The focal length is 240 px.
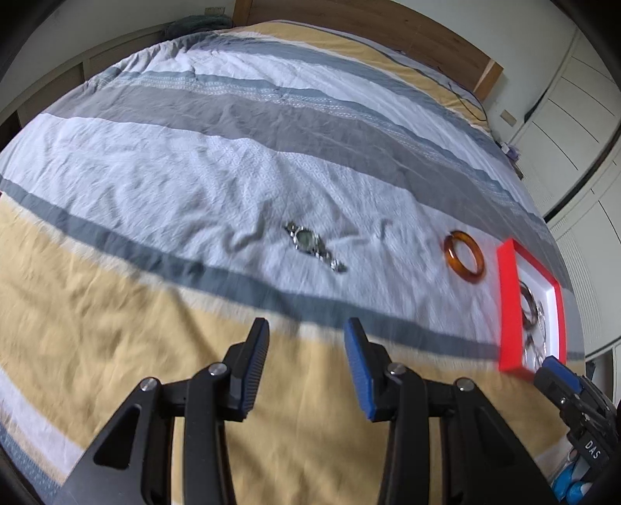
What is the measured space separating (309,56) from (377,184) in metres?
0.748

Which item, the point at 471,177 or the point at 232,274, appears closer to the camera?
the point at 232,274

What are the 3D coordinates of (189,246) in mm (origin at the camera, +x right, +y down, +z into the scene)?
(-99, -12, 182)

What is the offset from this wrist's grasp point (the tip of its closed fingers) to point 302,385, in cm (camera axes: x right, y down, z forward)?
(-0.3, 5.1, 2.1)

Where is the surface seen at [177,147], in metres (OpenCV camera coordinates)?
(-0.160, -0.141, 0.238)

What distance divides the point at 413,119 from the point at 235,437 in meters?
0.685

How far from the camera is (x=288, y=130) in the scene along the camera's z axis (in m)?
0.301

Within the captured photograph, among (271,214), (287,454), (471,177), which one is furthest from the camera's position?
(471,177)

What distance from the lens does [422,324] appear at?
0.200 metres

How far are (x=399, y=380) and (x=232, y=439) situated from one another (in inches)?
4.81

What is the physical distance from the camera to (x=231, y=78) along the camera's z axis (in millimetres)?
387

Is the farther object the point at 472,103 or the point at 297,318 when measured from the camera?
the point at 472,103

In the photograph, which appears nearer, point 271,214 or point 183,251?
point 183,251

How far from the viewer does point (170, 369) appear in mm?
130

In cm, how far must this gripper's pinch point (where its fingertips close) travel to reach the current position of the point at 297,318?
4.7

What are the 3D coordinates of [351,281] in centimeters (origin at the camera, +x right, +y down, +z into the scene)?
(3.7, 1.7, 20.2)

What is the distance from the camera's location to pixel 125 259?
160 millimetres

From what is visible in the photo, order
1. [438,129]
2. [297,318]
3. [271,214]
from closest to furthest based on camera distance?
[297,318], [271,214], [438,129]

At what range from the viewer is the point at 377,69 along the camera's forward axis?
0.783m

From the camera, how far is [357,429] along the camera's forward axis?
140 mm

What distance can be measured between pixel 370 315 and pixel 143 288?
18.6 cm

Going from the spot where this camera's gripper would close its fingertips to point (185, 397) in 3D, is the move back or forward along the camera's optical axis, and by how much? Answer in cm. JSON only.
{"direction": "back", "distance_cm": 6.8}

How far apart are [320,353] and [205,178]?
0.200 metres

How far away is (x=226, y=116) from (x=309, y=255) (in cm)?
25.9

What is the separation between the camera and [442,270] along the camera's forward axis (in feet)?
0.800

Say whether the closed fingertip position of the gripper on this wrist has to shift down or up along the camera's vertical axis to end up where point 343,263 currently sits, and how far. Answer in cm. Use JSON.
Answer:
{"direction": "up", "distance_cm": 3.3}

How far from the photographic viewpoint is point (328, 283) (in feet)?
0.645
